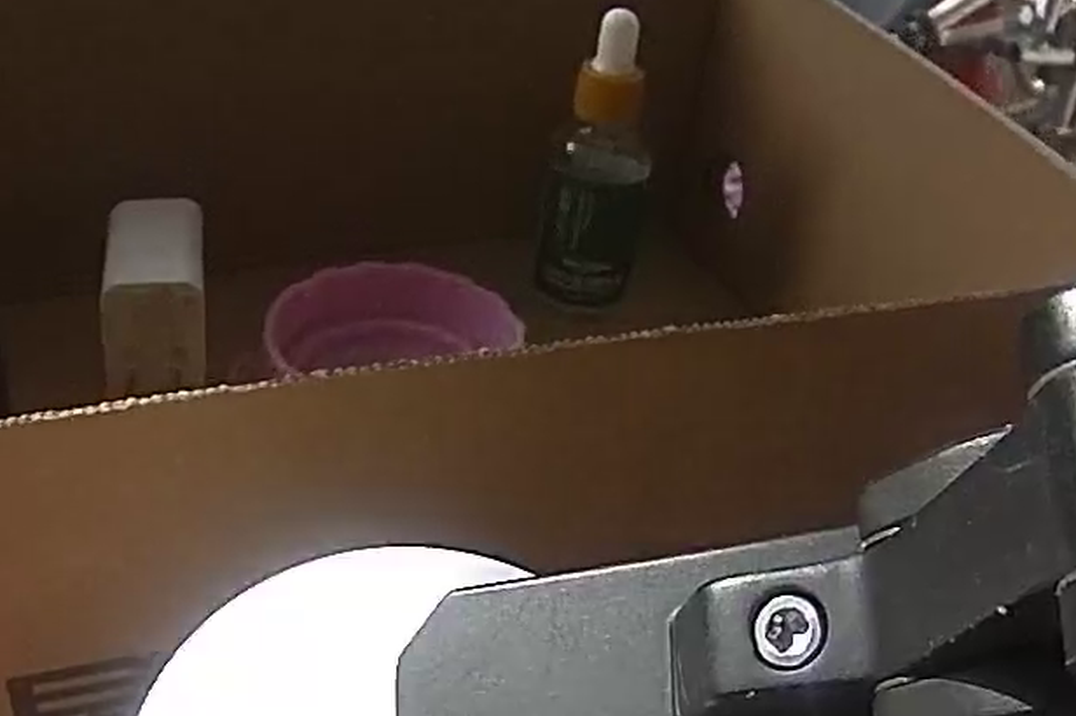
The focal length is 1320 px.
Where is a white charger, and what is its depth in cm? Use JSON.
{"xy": [151, 290], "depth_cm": 31.4}
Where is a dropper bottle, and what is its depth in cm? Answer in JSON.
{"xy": [591, 185], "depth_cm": 36.8}
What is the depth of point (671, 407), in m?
0.206
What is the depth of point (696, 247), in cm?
42.8
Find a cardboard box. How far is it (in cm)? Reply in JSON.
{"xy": [577, 484], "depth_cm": 21.1}
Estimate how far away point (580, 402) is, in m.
0.199
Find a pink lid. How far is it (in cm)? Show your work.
Position in the image: (383, 318)
Edges: (264, 327), (504, 299)
Apparent size = √((504 - 264)² + (327 - 299)²) = 242 px
Actual size ≈ 6.5 cm
Depth = focal length × actual size / apparent size = 1320 × 6.5 / 242 = 35.5 cm
